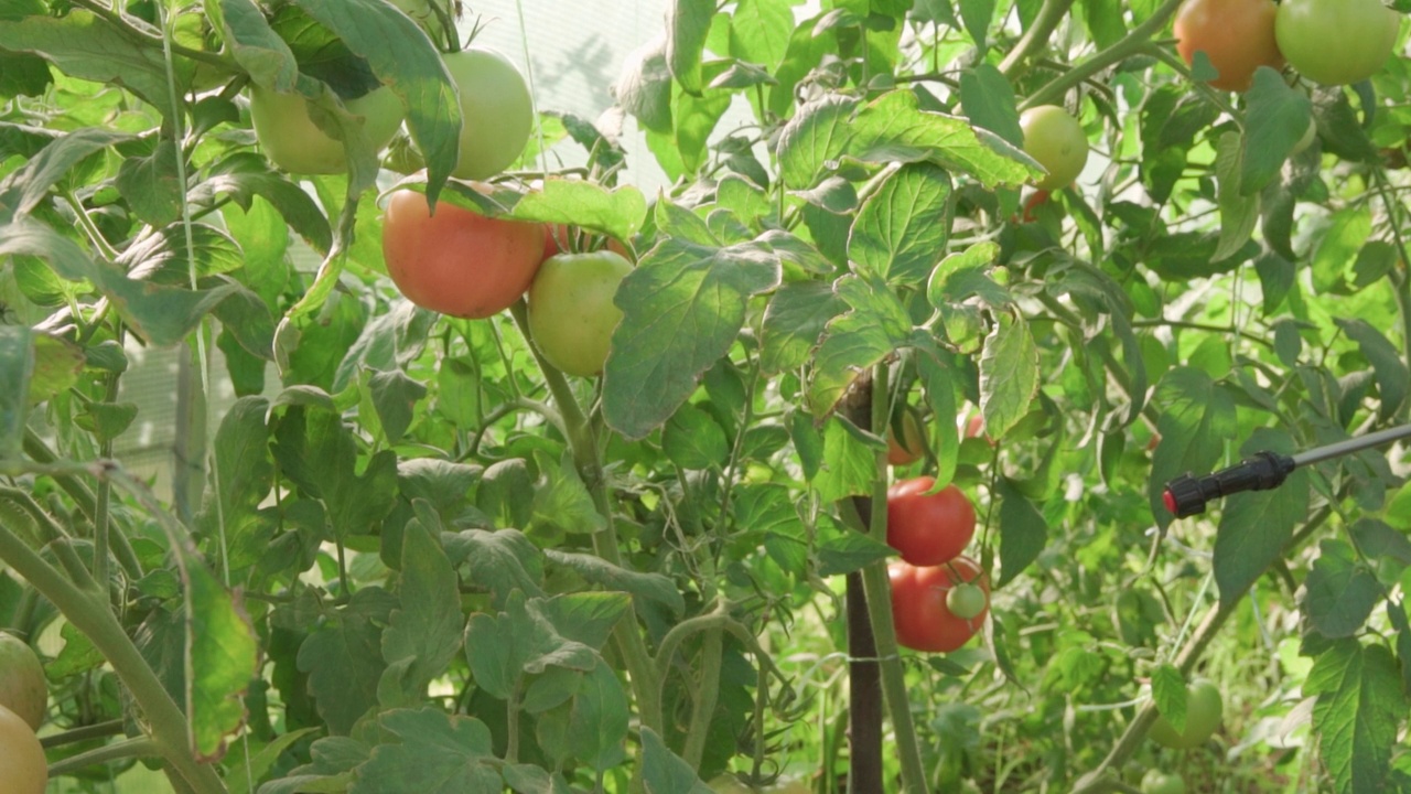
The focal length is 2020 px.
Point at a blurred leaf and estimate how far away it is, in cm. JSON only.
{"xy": [1258, 522], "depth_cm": 131.6}
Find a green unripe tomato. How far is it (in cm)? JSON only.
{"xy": [308, 137], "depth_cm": 95.2}
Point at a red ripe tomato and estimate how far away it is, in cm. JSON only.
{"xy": [458, 256], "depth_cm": 105.8}
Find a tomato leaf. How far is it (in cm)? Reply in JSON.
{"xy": [678, 325], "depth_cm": 91.2}
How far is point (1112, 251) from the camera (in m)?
1.616
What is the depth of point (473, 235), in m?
1.061
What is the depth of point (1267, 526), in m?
1.316
